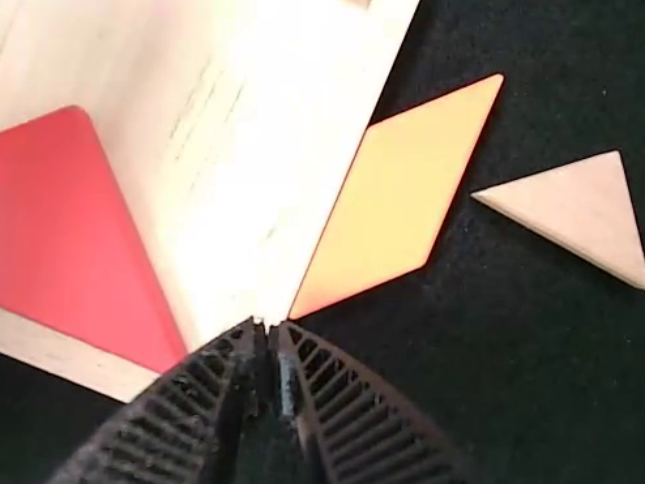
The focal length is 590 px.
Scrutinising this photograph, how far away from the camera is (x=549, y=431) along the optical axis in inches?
5.95

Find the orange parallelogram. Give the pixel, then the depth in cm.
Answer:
(405, 205), 14.1 cm

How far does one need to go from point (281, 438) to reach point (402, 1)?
0.361 ft

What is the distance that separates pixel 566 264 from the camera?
149 mm

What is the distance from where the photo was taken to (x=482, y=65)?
147 millimetres

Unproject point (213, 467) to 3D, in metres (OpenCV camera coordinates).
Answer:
(-0.017, 0.035, 0.092)

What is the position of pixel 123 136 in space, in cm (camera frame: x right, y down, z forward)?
(-4.7, -2.5, 13.9)

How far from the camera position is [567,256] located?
149 mm

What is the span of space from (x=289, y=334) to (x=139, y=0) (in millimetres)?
84

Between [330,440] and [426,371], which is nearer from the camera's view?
[330,440]

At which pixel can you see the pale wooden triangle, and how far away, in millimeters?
[575,210], 142 millimeters

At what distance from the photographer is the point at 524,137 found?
0.148 m

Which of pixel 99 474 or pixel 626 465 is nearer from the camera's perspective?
pixel 99 474

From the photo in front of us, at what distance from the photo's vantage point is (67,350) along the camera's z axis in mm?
136

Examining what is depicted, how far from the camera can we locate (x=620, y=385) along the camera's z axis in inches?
5.99

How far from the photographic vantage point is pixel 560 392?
0.495 feet

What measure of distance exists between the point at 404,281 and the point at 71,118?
0.285 ft
